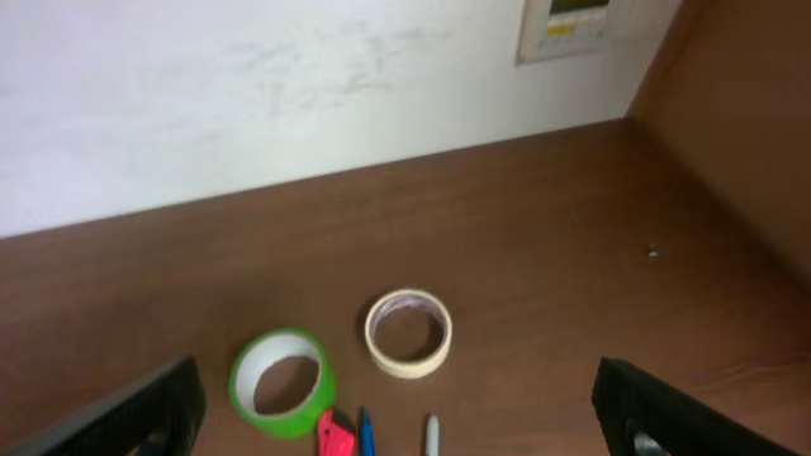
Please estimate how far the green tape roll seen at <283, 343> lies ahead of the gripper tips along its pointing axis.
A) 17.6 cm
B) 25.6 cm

B

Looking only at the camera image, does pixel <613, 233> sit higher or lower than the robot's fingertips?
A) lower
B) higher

B

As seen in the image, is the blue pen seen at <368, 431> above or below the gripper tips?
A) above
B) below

B

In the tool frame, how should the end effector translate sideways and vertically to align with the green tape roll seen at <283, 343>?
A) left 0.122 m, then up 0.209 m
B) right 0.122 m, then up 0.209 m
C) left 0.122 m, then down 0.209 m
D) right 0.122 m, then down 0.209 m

C

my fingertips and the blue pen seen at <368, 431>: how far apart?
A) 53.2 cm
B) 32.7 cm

B

